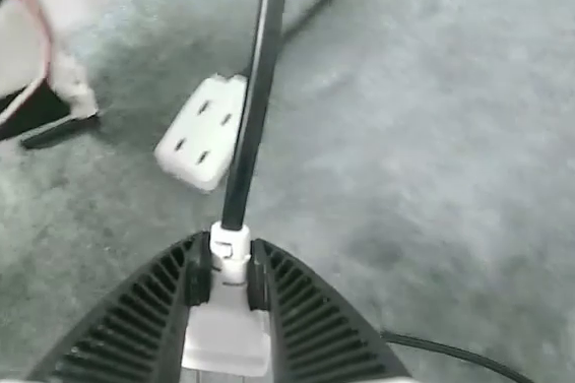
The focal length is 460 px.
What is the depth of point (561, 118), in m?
0.226
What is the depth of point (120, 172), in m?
0.227
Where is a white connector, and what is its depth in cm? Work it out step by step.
Pixel: (194, 150)
Edge pixels: (180, 179), (234, 77)
Size in the image = sqrt((234 - 180)**2 + (179 - 77)**2) = 115 px
Real size ~ 5.5 cm
Distance = focal length * real size / size in the image = 460 * 5.5 / 115 = 22.0 cm
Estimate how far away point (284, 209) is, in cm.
21.9
